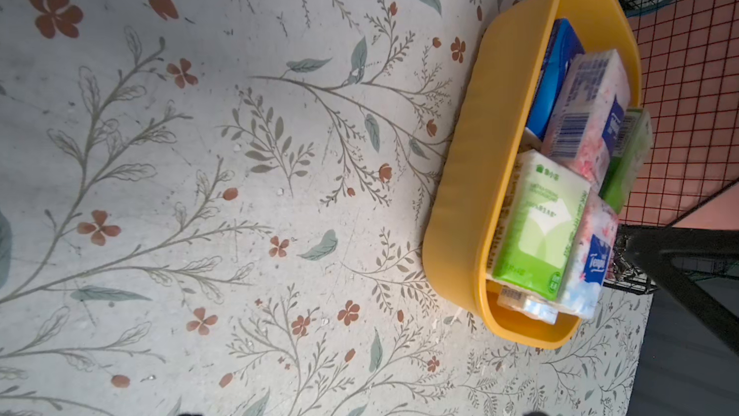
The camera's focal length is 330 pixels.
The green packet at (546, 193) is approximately 4.6 centimeters in width.
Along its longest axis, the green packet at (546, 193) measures 6.9 centimeters.
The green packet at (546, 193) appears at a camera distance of 18.8 centimeters.
